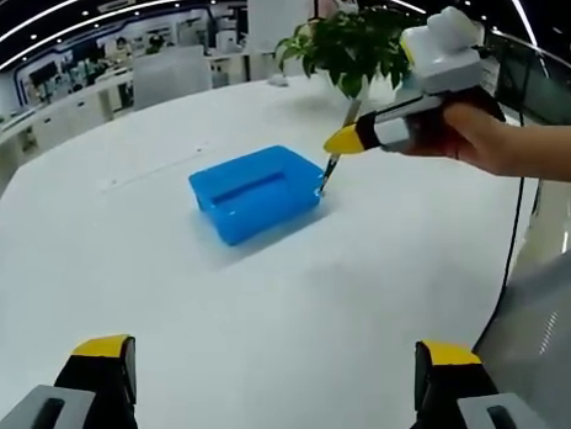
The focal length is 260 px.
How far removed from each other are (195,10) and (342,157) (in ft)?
20.137

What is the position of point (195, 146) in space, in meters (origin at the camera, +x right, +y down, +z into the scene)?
(-0.209, -0.159, 0.564)

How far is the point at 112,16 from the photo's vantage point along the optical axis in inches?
130.52

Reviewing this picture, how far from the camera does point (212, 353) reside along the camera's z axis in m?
0.225

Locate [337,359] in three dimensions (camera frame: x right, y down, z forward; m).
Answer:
(0.052, 0.140, 0.222)

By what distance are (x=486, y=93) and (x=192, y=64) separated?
4.795ft

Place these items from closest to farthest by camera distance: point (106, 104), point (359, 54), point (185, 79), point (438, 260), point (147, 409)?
point (147, 409) → point (438, 260) → point (359, 54) → point (185, 79) → point (106, 104)

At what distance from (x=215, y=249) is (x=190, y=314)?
0.322 ft

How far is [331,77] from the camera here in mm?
630

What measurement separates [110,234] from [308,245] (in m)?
0.310

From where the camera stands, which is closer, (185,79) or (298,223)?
(298,223)

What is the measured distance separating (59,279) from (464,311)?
22.03 inches

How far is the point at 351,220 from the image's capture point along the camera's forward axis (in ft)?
1.217

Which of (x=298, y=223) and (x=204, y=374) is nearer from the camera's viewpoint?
(x=204, y=374)

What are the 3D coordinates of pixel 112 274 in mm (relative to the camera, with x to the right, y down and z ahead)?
(-235, 82, 291)

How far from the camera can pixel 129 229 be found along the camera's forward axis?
357mm

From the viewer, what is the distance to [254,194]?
0.413 m

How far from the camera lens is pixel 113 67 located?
3436 mm

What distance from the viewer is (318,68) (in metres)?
0.637

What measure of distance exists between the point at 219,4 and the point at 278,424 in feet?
21.865

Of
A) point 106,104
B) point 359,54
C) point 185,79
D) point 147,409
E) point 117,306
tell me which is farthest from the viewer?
point 106,104

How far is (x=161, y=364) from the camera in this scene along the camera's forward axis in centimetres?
21.0

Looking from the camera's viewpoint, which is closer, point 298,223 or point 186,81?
point 298,223
